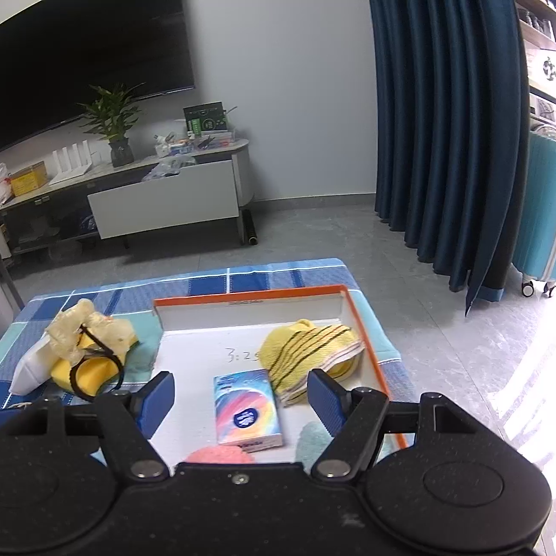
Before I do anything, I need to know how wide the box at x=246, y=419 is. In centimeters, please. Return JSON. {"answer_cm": 5.2}
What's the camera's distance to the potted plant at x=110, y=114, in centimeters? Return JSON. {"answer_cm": 116.4}
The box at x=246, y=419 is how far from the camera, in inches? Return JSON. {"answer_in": 10.0}
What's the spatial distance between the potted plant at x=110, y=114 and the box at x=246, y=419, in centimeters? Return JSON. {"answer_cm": 141.9}
